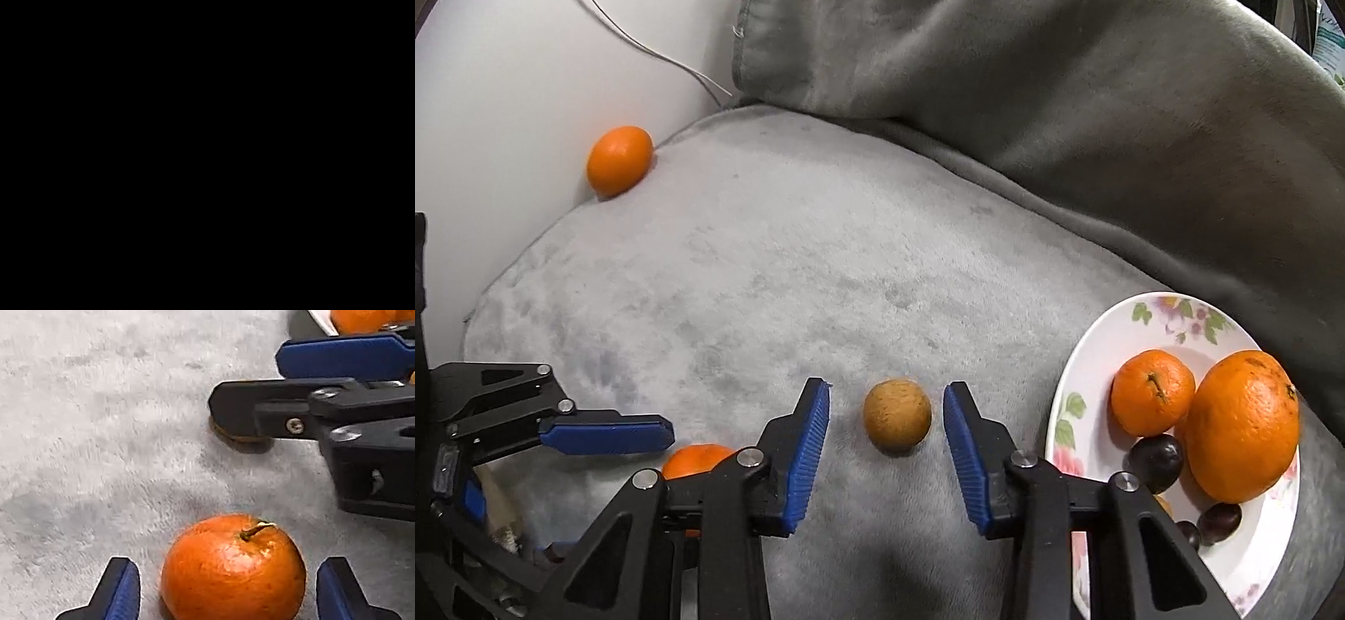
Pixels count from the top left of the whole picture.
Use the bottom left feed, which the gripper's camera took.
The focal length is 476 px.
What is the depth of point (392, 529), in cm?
18.4
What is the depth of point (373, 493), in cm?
9.9
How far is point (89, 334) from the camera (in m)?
0.221
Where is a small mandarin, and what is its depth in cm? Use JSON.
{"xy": [233, 581], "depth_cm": 11.8}
